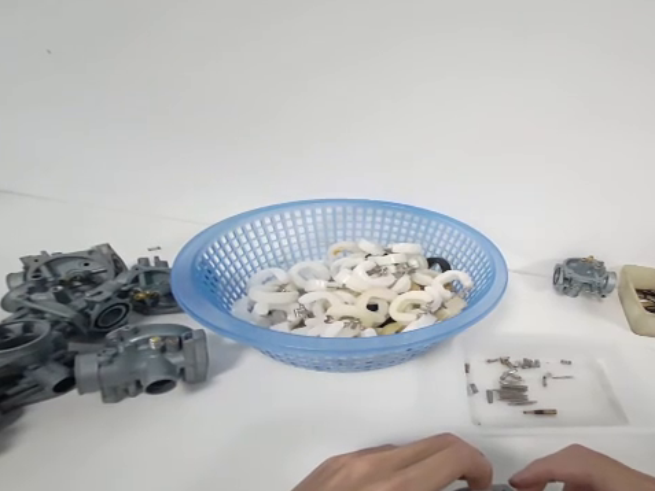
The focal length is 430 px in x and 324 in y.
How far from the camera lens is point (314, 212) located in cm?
53.2

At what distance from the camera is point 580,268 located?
0.46m

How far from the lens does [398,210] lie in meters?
0.52

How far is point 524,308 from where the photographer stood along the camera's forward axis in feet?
1.51

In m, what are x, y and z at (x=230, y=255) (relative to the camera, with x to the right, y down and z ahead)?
(-0.084, 0.013, 0.477)

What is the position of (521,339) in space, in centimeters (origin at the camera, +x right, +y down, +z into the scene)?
(19.5, 13.4, 41.6)

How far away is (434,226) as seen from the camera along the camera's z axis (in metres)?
0.50

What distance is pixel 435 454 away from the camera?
22.4 cm

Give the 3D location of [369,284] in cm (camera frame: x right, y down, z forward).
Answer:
(4.1, 5.0, 43.7)

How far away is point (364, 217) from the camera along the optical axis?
536 millimetres

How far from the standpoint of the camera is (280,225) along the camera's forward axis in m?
0.52

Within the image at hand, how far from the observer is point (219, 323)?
1.155 ft
